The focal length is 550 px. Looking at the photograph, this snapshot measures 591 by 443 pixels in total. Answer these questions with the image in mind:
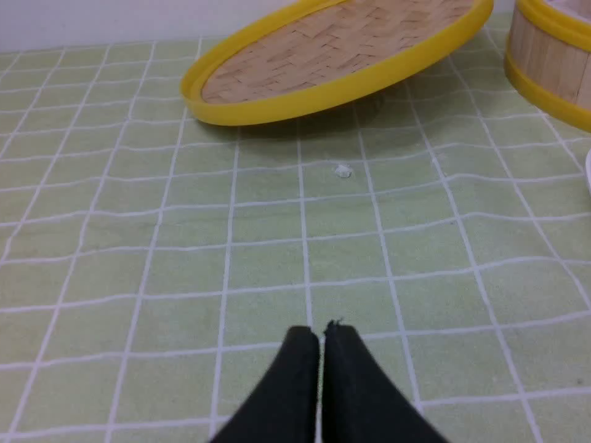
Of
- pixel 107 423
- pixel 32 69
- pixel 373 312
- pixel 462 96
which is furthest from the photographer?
pixel 32 69

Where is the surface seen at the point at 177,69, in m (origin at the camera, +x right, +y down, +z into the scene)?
(-0.116, -0.150, 0.554)

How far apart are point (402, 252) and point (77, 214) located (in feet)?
0.74

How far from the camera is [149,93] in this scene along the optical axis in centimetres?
52.0

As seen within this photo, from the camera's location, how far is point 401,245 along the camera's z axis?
33.9 cm

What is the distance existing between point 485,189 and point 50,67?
0.46 meters

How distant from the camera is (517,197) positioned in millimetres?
363

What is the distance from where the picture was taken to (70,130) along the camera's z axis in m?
0.48

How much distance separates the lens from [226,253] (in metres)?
0.35

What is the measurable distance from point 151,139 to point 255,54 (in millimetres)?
146

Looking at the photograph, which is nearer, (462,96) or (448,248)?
(448,248)

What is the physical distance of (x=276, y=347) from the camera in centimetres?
29.1

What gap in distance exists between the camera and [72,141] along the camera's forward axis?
46.7cm

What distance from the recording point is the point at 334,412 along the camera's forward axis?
91mm

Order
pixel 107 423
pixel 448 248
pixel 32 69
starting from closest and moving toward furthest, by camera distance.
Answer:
pixel 107 423 < pixel 448 248 < pixel 32 69

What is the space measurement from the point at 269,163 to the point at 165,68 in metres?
0.21

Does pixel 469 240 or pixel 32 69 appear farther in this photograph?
pixel 32 69

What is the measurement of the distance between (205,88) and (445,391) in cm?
33.8

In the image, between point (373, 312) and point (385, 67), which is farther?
point (385, 67)

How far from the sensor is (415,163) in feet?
1.31

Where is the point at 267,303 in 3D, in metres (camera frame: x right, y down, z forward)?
(-0.016, 0.047, 0.314)

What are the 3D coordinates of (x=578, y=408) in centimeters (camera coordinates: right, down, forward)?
(12.9, 8.5, 25.1)

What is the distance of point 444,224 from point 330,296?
91 mm
